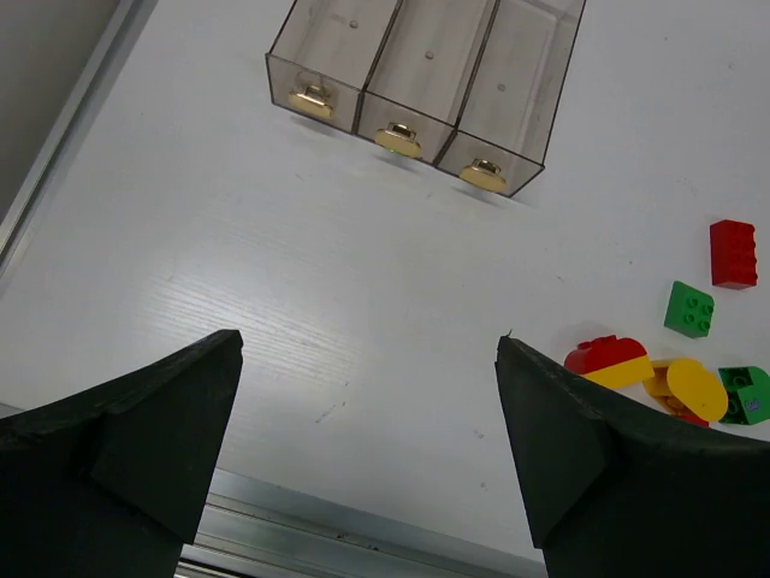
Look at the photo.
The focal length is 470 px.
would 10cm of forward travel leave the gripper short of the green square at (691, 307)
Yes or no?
yes
